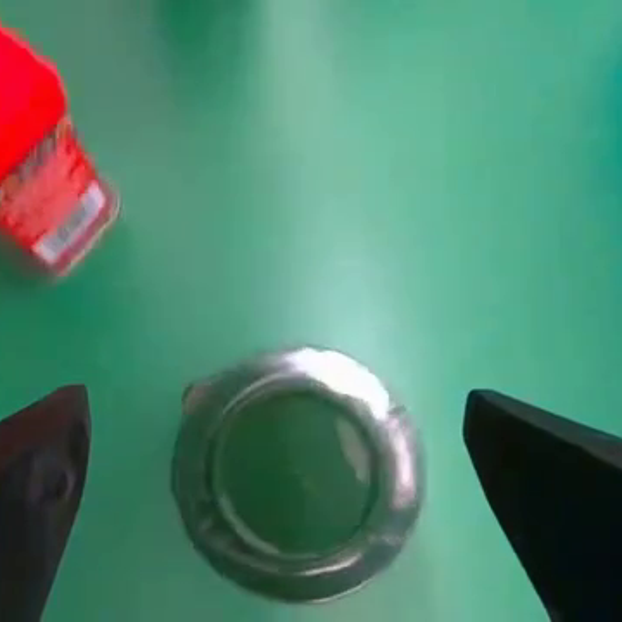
Prompt: What planar move lines the claw up with the green-topped jar at (x=296, y=470), no forward motion? A rough figure will do.
Response: right 1 millimeter, down 6 millimeters

Prompt: depth of the green-topped jar at (x=296, y=470)
A rough figure will do.
Response: roughly 101 millimeters

